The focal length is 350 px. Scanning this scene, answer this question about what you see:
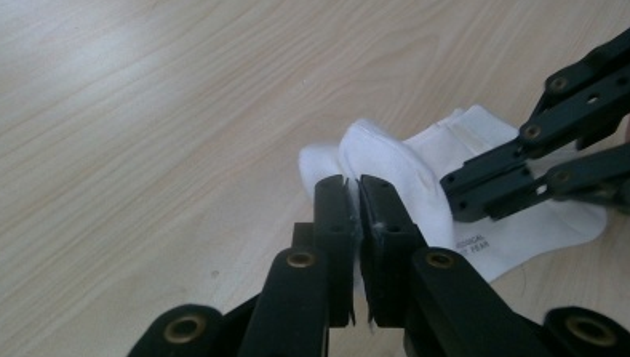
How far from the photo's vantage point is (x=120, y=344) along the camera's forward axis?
142mm

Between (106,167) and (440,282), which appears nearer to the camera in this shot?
(440,282)

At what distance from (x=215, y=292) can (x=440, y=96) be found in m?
0.18

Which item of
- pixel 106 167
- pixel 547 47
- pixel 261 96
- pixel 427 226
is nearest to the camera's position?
pixel 427 226

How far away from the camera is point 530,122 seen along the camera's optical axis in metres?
0.14

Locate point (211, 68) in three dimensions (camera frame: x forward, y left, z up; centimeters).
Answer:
(22.2, 6.6, 7.0)

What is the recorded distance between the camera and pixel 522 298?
16.7 centimetres

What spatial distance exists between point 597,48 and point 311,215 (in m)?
0.14

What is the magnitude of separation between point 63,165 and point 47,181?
1.1 centimetres

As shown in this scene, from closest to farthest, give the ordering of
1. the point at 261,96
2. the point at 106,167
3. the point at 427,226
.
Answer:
the point at 427,226, the point at 106,167, the point at 261,96

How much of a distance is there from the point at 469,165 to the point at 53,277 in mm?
189

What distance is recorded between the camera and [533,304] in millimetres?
166

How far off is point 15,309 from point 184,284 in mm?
68

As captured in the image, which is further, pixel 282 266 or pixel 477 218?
pixel 477 218

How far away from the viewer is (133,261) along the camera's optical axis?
15.9 centimetres

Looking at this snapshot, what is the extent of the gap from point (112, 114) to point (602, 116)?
0.777ft

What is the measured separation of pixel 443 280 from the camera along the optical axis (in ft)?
0.21

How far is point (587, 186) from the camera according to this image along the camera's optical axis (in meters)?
0.12

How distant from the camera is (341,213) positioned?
86 mm

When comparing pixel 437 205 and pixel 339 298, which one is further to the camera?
pixel 437 205

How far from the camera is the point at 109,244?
6.37 inches

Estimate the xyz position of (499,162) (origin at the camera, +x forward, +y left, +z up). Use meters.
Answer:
(0.144, -0.077, 0.007)

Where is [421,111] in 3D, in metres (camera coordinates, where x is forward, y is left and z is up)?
(0.221, -0.068, 0.043)
